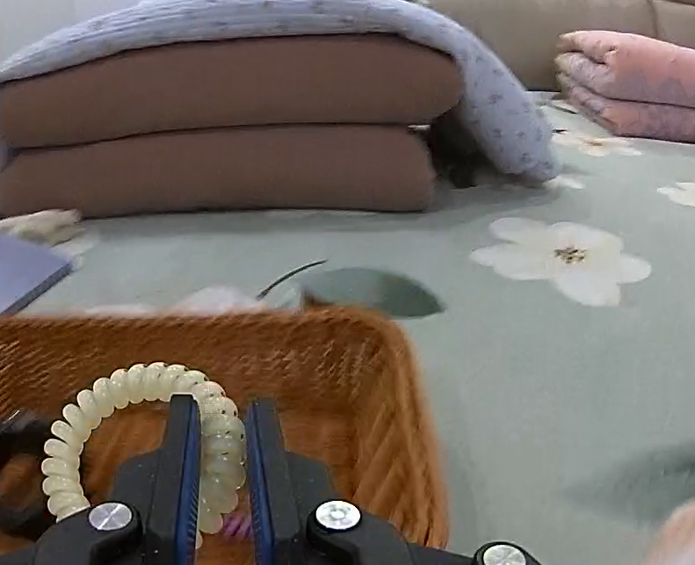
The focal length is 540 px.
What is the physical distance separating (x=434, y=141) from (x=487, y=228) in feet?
0.64

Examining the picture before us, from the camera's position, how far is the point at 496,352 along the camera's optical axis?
1.285 ft

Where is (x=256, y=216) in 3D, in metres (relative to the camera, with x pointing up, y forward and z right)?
(0.081, 0.657, -0.112)

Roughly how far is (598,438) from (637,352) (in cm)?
11.2

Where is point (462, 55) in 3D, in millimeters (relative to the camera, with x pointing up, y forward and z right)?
(271, 613, 152)

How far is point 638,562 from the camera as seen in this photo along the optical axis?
8.67 inches

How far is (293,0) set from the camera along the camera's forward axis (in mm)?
583

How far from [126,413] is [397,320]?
22.3cm

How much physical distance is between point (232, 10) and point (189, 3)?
0.06 meters

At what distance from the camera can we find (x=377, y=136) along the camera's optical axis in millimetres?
646

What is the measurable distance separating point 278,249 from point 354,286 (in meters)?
0.12

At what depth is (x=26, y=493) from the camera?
0.24 meters

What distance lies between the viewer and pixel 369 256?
1.799 feet

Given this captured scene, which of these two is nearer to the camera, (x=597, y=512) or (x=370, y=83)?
(x=597, y=512)

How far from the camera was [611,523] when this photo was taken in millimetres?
245

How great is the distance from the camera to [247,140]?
63.7 cm

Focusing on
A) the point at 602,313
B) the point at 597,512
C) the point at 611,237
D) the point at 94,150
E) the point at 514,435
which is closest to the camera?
the point at 597,512

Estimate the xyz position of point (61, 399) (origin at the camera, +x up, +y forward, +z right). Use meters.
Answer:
(-0.079, 0.315, -0.186)

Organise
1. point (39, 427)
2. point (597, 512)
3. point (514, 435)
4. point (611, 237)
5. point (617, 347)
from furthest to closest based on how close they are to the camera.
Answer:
point (611, 237)
point (617, 347)
point (514, 435)
point (597, 512)
point (39, 427)

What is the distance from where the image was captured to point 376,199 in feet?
2.13

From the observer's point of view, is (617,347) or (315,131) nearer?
(617,347)

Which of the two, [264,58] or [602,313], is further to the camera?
[264,58]

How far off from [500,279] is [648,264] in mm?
184
